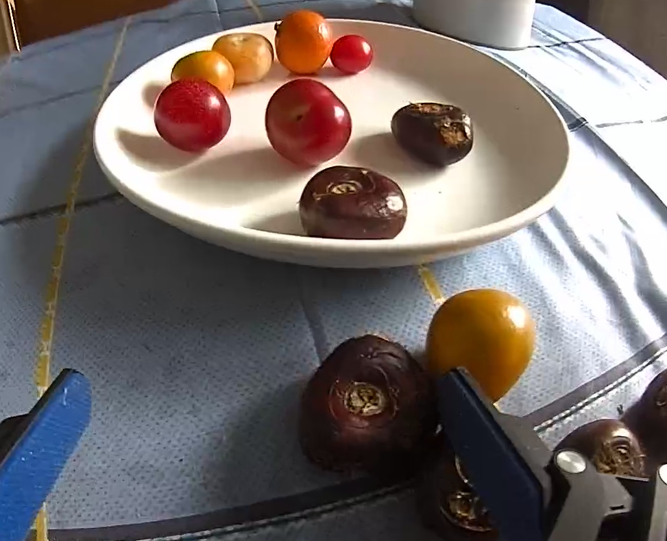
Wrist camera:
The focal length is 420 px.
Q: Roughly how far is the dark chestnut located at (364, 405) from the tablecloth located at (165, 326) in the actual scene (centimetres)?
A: About 8.2 centimetres apart.
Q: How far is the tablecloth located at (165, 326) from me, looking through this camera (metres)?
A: Roughly 0.149 metres from the viewpoint.
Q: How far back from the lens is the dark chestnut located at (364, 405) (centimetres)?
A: Roughly 11.4 centimetres from the viewpoint.
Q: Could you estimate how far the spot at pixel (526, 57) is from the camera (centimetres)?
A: Approximately 36.4 centimetres.
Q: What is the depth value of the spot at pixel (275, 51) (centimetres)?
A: Around 27.8 centimetres.
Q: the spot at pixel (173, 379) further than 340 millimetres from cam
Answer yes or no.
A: no
